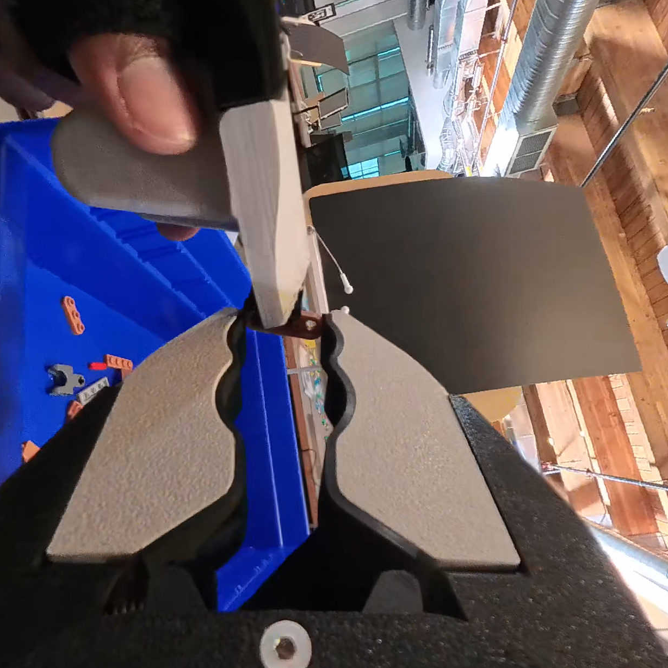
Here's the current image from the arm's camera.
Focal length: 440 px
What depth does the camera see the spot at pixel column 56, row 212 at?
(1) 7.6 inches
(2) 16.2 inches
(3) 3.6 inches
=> (1)
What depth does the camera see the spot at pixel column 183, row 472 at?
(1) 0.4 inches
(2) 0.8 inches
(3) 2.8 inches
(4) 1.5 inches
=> (3)
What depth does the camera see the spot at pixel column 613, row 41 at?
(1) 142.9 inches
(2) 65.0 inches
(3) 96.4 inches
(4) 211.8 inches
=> (1)
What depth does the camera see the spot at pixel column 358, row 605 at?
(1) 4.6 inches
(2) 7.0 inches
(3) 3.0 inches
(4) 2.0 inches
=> (1)
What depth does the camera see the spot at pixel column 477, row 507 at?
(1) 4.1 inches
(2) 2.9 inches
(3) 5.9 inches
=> (2)
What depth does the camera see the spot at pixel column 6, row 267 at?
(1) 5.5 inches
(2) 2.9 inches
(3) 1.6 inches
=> (1)
